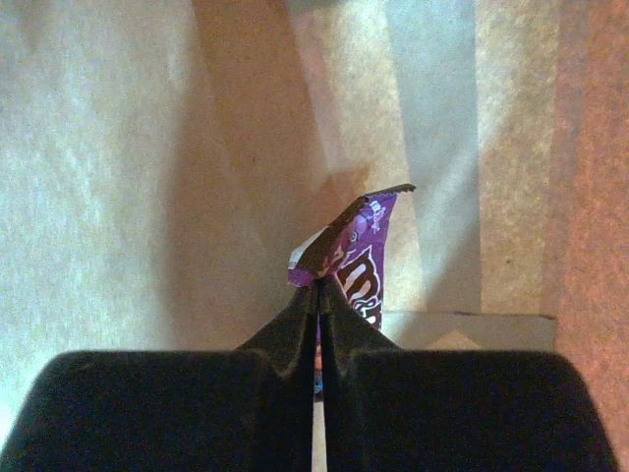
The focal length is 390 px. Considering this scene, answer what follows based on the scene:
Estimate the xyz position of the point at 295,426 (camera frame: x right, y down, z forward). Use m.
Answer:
(-0.004, 0.029, 0.060)

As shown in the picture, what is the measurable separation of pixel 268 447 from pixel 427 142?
216mm

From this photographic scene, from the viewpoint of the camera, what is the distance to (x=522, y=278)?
234 millimetres

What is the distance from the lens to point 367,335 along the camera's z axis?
8.7 centimetres

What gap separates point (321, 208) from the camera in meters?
0.230

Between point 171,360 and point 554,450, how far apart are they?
0.032m

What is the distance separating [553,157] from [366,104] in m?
0.111

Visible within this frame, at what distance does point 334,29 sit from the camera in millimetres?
213

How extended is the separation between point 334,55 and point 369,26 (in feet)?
0.093

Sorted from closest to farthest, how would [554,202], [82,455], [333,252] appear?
[82,455] → [333,252] → [554,202]

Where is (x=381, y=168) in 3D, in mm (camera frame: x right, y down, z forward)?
(39, -46, 247)

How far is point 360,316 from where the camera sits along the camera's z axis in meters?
0.101

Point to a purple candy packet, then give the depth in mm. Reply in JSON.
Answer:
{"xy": [367, 251], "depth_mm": 169}

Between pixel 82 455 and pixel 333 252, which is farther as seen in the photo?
pixel 333 252

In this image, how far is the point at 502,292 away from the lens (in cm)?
23.9

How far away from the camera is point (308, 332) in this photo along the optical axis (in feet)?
0.298

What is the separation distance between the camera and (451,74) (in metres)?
0.218

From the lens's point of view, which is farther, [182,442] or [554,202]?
[554,202]
